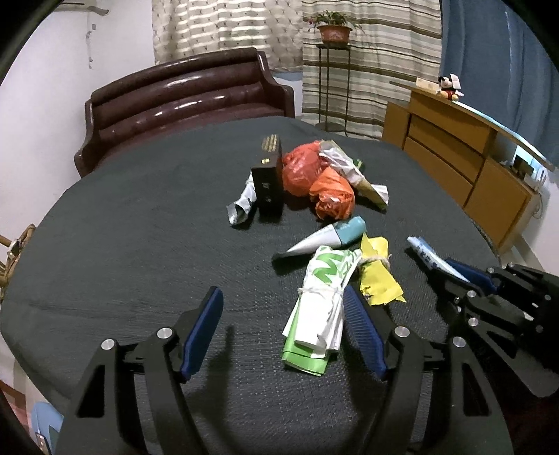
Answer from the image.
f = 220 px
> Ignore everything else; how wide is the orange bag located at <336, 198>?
Close to 3.8 cm.
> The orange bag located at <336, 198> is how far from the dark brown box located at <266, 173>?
I'd say 5.4 cm.
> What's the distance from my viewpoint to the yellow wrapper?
Maybe 11.2 cm.
